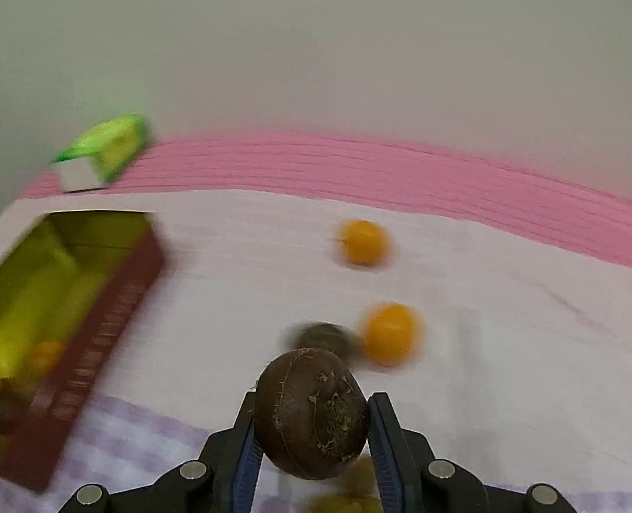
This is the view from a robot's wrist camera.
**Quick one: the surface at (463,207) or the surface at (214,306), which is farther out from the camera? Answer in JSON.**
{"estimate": "surface at (463,207)"}

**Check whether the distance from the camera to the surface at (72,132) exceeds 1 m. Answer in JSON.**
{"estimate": false}

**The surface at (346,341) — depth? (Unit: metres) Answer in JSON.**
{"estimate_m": 0.208}

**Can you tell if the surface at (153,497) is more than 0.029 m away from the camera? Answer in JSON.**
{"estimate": true}

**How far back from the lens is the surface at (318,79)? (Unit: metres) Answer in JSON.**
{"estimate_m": 0.415}

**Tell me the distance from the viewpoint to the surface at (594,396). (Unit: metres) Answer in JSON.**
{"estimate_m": 0.182}

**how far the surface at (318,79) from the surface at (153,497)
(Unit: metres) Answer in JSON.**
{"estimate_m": 0.455}

